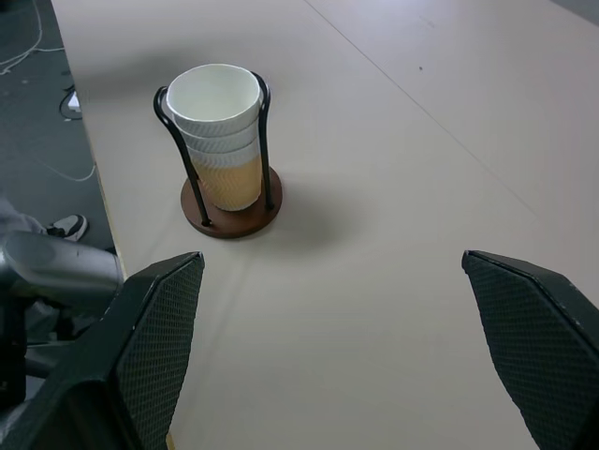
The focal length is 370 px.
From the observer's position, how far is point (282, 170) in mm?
397

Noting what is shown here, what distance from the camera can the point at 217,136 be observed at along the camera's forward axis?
0.867 ft

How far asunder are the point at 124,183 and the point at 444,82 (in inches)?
16.44

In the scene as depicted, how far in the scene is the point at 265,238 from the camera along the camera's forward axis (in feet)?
1.146

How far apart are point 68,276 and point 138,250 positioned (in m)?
0.226

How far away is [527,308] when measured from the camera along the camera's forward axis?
0.076 m

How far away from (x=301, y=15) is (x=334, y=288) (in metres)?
0.472

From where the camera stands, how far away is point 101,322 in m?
0.066

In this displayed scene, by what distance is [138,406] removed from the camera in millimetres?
62

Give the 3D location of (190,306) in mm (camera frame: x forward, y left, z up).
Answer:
(92, 26, -19)

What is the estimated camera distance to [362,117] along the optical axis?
449 mm

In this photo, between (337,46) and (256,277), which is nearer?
(256,277)

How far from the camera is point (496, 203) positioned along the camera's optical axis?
378 mm

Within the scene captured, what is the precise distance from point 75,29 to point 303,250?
51.3 centimetres

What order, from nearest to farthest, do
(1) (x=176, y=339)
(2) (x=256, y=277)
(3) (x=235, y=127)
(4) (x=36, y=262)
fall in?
(1) (x=176, y=339) < (3) (x=235, y=127) < (2) (x=256, y=277) < (4) (x=36, y=262)

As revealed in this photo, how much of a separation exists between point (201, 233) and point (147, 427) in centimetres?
29.4

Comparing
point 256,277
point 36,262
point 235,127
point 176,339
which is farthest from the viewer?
point 36,262

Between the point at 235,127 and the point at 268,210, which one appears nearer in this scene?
the point at 235,127

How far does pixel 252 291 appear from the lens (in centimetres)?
32.0

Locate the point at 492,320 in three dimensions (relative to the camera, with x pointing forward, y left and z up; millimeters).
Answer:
(90, -48, -22)

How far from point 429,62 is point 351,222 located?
0.309 m

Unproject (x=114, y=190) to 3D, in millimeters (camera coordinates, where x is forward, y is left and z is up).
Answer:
(382, 185, 39)

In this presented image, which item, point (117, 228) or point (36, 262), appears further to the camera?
point (36, 262)
